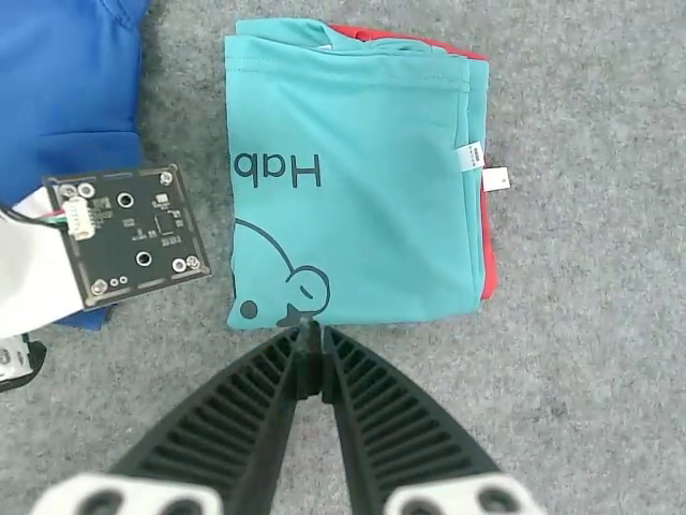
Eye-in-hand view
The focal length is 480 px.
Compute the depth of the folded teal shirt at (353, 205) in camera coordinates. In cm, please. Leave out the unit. 27.5
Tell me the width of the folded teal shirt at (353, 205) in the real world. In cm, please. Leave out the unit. 16.9
